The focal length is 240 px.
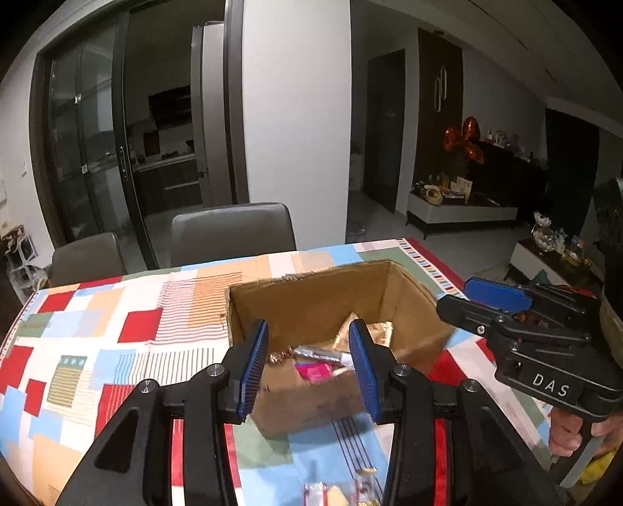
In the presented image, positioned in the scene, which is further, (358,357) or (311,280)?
(311,280)

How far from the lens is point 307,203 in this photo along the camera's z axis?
1399 millimetres

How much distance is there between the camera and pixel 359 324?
0.370 feet

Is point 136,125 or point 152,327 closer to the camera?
point 152,327

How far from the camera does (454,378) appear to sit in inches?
12.21

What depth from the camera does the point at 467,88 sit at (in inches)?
67.86

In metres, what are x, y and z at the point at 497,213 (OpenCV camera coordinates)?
(2.436, -0.669, 2.343)

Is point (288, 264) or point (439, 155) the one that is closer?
point (288, 264)

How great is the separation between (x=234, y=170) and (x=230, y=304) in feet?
3.676

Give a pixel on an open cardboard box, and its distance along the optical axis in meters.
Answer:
[312, 296], 0.322 meters

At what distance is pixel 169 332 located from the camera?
0.398 meters

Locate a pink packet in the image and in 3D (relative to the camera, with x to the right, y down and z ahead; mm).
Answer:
[314,372], at (8, 157, 325)

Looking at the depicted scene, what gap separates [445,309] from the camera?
0.133 meters

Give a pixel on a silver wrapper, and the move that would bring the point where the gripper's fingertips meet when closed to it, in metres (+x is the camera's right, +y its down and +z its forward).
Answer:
[317,353], offset (0.014, 0.098, 0.212)

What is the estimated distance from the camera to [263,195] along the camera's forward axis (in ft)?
4.282

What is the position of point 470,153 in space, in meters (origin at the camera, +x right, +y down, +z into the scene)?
(1.686, -1.161, 1.871)

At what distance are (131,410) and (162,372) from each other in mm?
358

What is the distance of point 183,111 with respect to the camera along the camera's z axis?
247.8 cm

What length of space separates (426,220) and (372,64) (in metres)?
2.332

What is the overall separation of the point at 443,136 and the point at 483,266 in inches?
56.25
